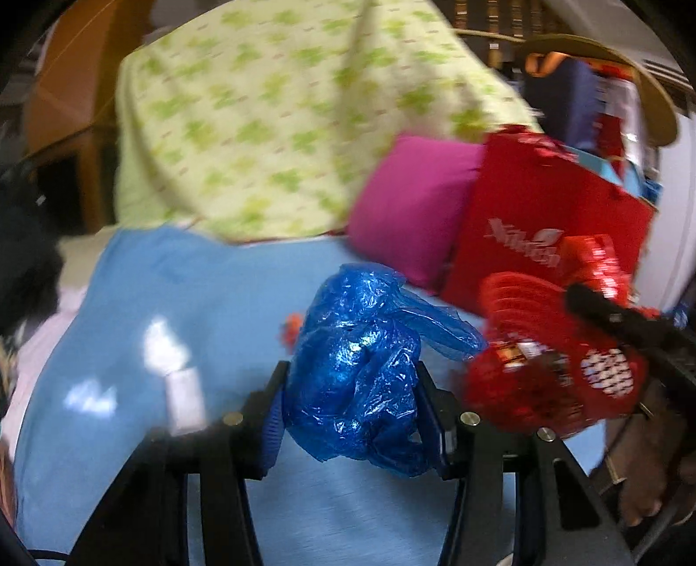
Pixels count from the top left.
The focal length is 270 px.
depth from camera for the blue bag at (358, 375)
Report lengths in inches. 3.8 inches
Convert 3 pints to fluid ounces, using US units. 48 US fluid ounces
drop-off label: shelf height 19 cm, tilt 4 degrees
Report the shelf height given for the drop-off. The shelf height given for the drop-off is 19 cm.
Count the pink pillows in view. One pink pillow
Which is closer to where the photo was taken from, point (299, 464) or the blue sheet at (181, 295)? point (299, 464)
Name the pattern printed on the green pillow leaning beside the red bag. The pillow beside the red bag is plain pink or magenta, not green, and it has no visible printed pattern.
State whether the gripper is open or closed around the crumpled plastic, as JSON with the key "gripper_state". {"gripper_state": "open"}
